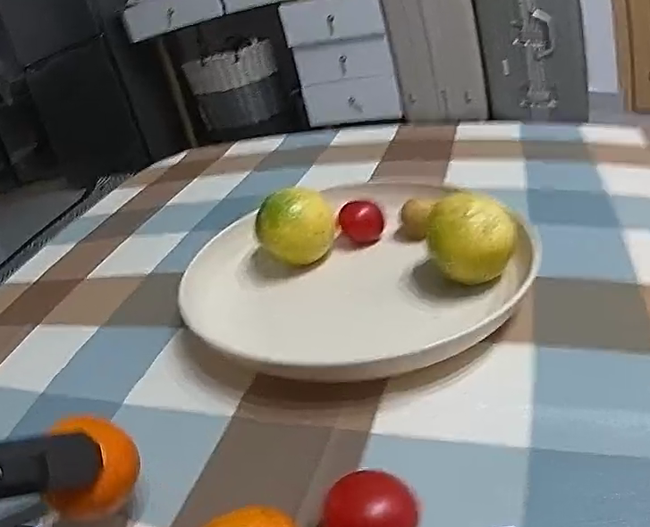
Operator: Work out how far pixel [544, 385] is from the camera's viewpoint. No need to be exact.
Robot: 22 centimetres
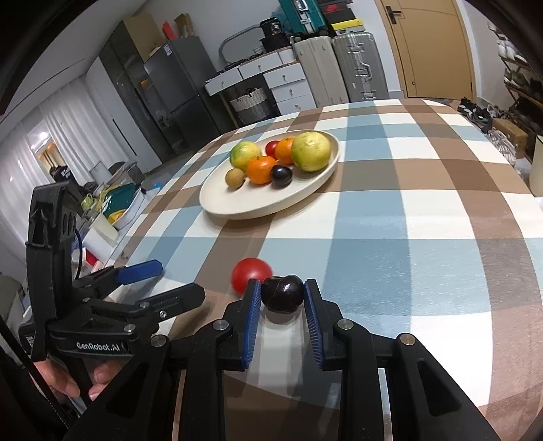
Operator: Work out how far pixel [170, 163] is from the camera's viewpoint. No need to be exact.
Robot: 288 centimetres
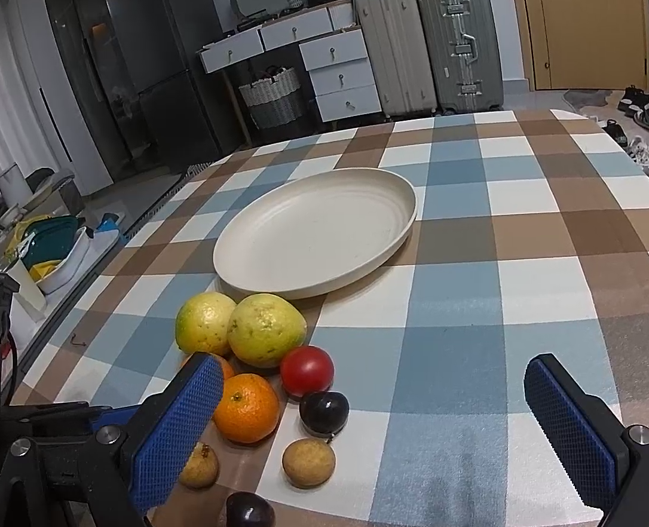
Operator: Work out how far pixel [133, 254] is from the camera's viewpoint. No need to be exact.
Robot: 48 centimetres
